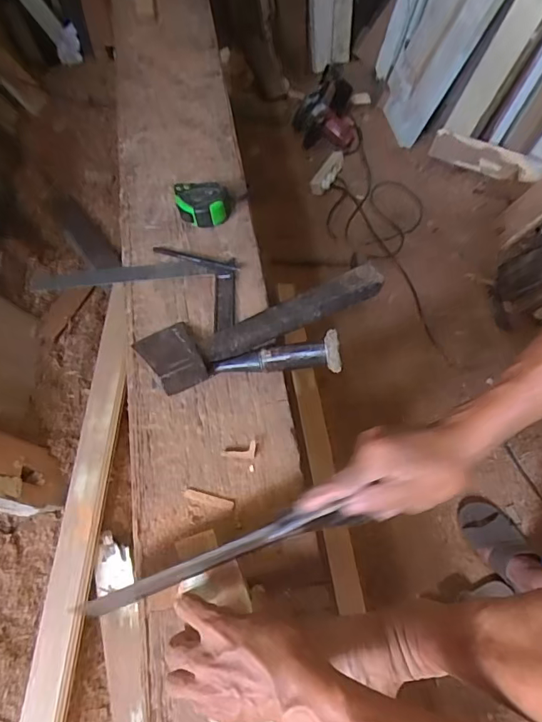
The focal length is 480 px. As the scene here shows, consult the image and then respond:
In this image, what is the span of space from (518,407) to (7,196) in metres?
1.475

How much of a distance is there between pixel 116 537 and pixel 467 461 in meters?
0.819

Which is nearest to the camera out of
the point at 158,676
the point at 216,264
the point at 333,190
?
the point at 158,676

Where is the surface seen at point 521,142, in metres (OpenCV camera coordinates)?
(1.015, -0.874, 2.001)

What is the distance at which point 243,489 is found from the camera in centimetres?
54.7

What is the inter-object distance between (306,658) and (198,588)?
0.146 meters

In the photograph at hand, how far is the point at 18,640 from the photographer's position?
851 millimetres

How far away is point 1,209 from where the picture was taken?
1.406m

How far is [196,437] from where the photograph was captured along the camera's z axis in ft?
1.890

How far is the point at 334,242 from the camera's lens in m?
1.728

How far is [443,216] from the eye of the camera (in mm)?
1851

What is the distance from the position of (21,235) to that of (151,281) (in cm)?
98.3

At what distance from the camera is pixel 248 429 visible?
1.902 feet

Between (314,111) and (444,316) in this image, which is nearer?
(444,316)

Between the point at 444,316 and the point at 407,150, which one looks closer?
the point at 444,316

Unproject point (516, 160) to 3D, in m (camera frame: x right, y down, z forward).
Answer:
(0.962, -0.777, 1.935)

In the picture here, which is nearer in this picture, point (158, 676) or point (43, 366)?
point (158, 676)

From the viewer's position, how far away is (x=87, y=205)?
149.7 cm

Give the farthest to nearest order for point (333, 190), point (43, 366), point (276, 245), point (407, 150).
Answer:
point (407, 150)
point (333, 190)
point (276, 245)
point (43, 366)

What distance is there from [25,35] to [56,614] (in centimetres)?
181.3

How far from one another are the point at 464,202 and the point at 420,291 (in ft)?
1.843

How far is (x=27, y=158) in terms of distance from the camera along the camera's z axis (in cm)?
143.8

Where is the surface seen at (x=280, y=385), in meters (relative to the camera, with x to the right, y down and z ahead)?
(0.013, 0.033, 0.610)
